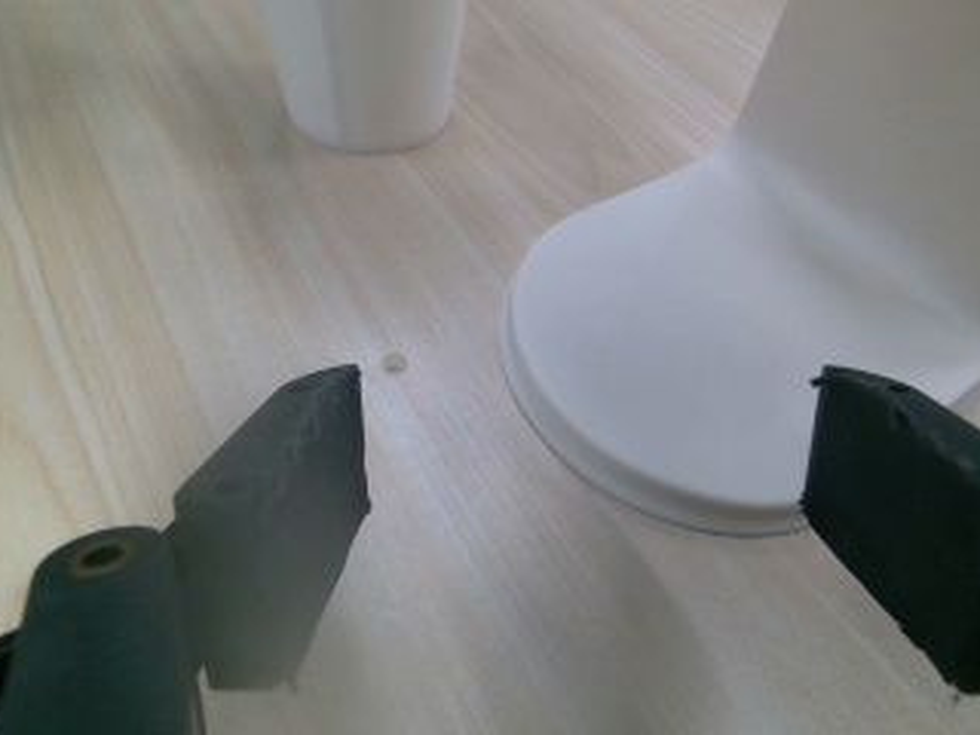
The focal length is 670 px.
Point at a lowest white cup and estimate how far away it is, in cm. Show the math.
Pixel: (365, 53)
Endpoints: (280, 76), (454, 76)
Apparent span = 454 − 280 = 174 px
Physical span ≈ 5.2 cm
Distance = focal length × physical span / apparent span = 670 × 5.2 / 174 = 20.0 cm
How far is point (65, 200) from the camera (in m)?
0.182
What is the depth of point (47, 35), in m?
0.233
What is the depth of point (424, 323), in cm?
17.1
